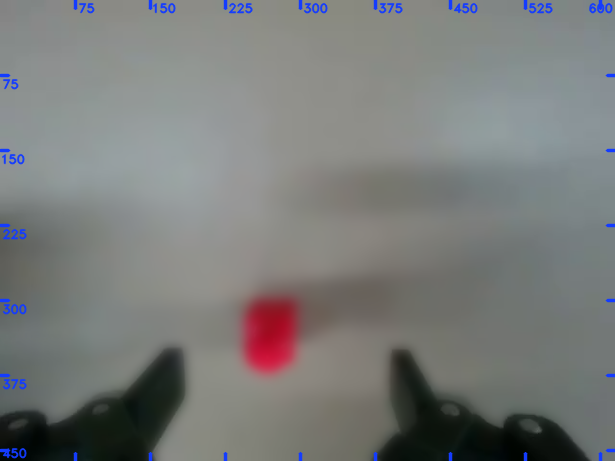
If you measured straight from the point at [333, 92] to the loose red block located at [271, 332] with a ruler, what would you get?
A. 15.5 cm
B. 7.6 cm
A.
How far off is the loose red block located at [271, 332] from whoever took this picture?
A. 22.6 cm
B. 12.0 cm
A.
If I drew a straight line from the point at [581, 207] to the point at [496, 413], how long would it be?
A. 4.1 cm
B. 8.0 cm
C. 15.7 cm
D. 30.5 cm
C.
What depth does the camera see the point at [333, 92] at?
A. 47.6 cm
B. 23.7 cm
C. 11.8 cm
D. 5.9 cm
B.
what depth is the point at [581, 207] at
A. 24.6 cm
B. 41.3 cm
A.
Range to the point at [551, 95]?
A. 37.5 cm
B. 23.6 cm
B.
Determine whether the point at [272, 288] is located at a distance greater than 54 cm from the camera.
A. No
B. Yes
A.
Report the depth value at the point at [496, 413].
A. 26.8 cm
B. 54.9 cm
A.
